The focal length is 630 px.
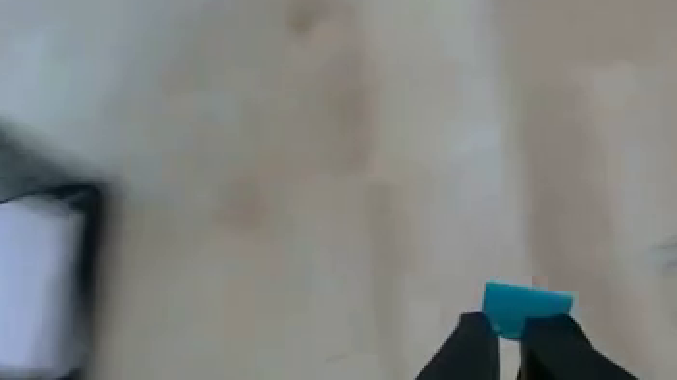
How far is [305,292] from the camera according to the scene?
20.2 cm

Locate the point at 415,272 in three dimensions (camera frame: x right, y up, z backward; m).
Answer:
(0.023, -0.025, -0.188)

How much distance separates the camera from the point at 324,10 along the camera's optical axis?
0.251 m

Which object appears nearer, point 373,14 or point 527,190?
point 527,190

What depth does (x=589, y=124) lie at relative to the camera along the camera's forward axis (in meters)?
0.182

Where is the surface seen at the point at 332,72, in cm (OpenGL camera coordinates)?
(-0.1, 4.3, -23.6)

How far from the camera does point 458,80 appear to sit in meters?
0.210

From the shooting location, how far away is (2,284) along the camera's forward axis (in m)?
0.240

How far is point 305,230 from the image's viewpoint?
0.695ft

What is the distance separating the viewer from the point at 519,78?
0.199m

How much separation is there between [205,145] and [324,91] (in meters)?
0.051

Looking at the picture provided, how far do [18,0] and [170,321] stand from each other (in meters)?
0.211

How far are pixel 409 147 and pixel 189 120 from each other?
0.096m

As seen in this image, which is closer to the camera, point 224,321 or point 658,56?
point 658,56

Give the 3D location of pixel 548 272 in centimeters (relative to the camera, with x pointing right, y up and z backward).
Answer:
(5.9, -2.3, -16.9)

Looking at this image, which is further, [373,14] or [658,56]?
[373,14]

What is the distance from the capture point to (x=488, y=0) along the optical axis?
0.218 meters

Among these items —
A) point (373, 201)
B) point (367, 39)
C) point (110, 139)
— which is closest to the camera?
point (373, 201)

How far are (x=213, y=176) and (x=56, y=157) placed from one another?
83 millimetres

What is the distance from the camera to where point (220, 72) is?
0.858 ft

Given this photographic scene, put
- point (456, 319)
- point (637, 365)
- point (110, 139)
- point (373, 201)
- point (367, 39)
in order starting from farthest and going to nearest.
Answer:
point (110, 139) → point (367, 39) → point (373, 201) → point (456, 319) → point (637, 365)

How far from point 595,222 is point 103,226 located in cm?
17.9
